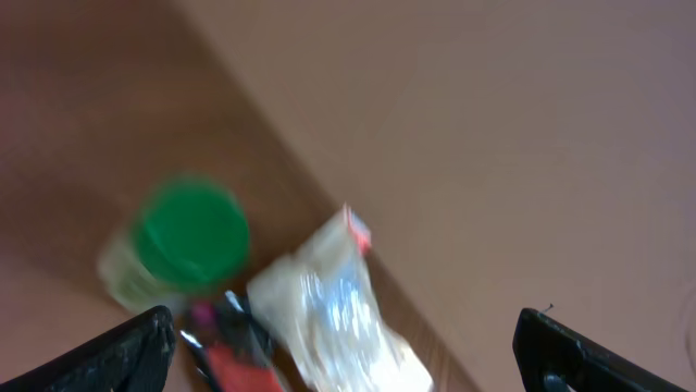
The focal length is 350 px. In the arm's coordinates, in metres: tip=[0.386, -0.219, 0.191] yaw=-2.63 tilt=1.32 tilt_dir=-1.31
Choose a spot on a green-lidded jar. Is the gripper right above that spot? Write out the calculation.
Green-lidded jar: pixel (186, 245)
Going straight down, the gripper lands: below the image
Gap right in the image ≈ -0.016 m
Gap up in the image ≈ 0.084 m
Image right, in the arm's axes = (cos(yaw), sin(yaw)) = (cos(-2.63), sin(-2.63)) = (-0.872, -0.490)
Image up, in the arm's axes = (-sin(yaw), cos(yaw)) = (0.490, -0.872)
Move = gap right × image right + gap up × image up = -0.016 × (-0.872, -0.490) + 0.084 × (0.490, -0.872) = (0.055, -0.065) m
Target = tip + move = (0.386, -0.219) + (0.055, -0.065) = (0.441, -0.284) m
Length of the move = √(0.055² + (-0.065)²) = 0.085 m
Lined up (within 0.02 m)? 0.085 ≥ 0.02, so no
